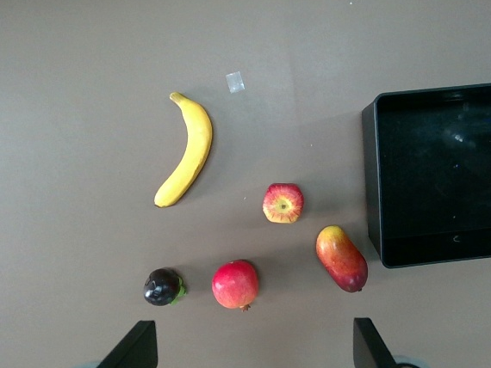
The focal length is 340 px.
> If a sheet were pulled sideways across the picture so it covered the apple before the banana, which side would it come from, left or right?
Right
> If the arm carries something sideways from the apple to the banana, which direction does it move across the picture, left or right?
Left
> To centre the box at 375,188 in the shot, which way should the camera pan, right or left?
Right
